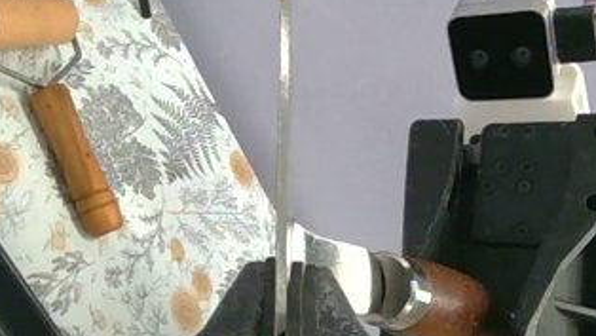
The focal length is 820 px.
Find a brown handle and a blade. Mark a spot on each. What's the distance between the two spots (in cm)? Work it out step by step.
Brown handle: pixel (95, 204), depth ≈ 59.8 cm
Blade: pixel (279, 280), depth ≈ 12.4 cm
Difference in the image plane ≈ 14.9 cm
Depth difference = 59.8 - 12.4 = 47.4 cm
Total distance = √(difference in the image plane² + depth difference²) = √(14.9² + 47.4²) = 49.7 cm
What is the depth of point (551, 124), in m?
0.325
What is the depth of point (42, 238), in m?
0.566
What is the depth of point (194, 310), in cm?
68.8
